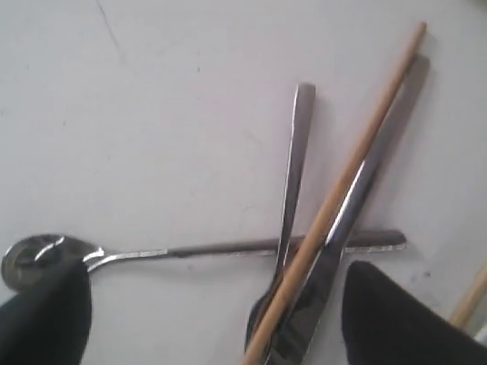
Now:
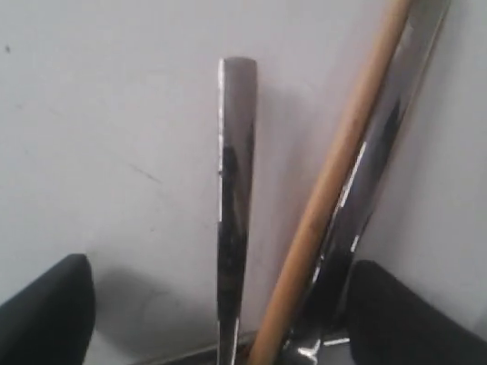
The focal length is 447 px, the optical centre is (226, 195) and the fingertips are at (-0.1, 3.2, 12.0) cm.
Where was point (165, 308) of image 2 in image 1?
[253, 215]
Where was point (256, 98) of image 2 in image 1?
[313, 105]
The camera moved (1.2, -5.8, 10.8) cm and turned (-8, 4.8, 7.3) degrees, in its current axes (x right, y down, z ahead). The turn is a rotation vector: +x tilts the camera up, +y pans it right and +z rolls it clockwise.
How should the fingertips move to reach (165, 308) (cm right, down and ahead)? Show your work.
Same point in image 1: (253, 215)
Lens distortion: small
Corrected for the turn = (253, 215) rotated by (8, -4.8, -7.3) degrees = (214, 151)
Parallax in y = 151 − 308 = -157 px
Pixels from centre = 151 − 195 = -44 px
Depth = (focal length × move down − pixels from centre × move ahead) / parallax = (447 × (-5.8) − (-44) × 10.8) / (-157) = (-2592.6 − (-475.2)) / (-157) = -2117.4 / (-157) = 13.5 cm
Right of the camera = (x − centre x) × depth / focal length = (165 − 226) × 13.5 / 447 = -1.8 cm
Down from the camera = (y − centre y) × depth / focal length = (308 − 195) × 13.5 / 447 = 3.4 cm
Offset = (right, down, depth) − fingertips = (-1.8, 3.4, 13.5) − (-0.1, 3.2, 12.0) = (-1.7, 0.2, 1.5) cm
Between the fingers? maybe
